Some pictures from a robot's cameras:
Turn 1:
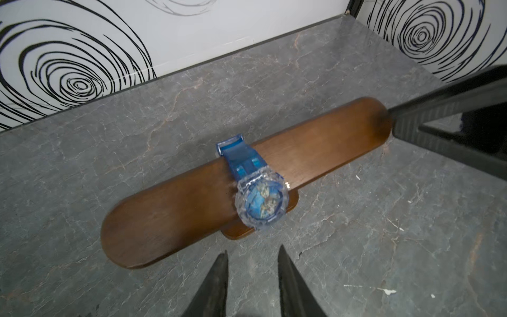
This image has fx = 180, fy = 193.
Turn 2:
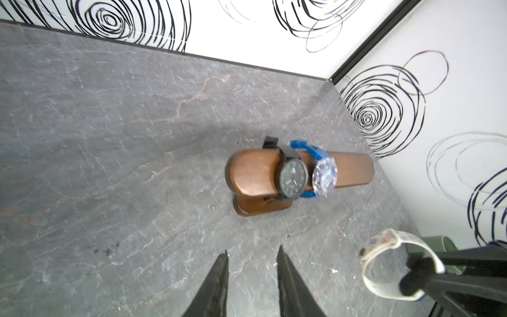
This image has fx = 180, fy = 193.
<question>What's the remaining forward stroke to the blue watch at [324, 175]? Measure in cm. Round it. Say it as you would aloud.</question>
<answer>Eleven centimetres</answer>
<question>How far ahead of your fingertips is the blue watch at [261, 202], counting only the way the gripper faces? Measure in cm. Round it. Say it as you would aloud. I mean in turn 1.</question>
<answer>Three centimetres</answer>
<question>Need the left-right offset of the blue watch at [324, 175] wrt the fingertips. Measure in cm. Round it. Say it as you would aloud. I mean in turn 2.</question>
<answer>Right by eight centimetres</answer>
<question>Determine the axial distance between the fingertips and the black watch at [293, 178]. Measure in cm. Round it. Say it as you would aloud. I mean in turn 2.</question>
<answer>Ten centimetres</answer>
